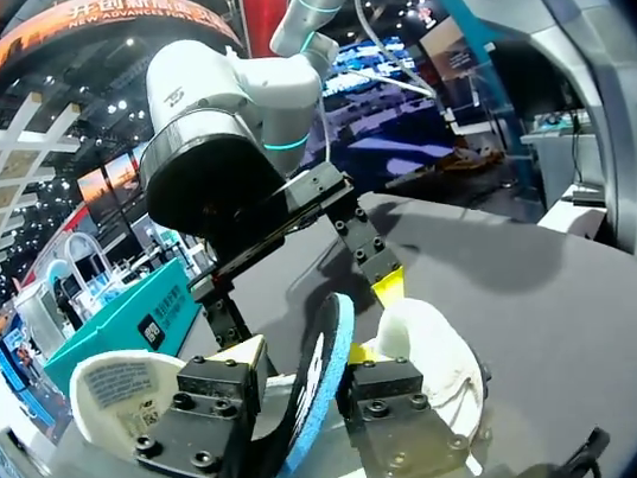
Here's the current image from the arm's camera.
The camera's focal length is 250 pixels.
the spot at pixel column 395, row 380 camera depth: 73 mm
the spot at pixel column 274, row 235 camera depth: 159 mm
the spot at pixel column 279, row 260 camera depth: 662 mm
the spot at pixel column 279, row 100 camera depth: 255 mm
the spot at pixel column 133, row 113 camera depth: 4137 mm
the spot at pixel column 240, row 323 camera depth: 161 mm
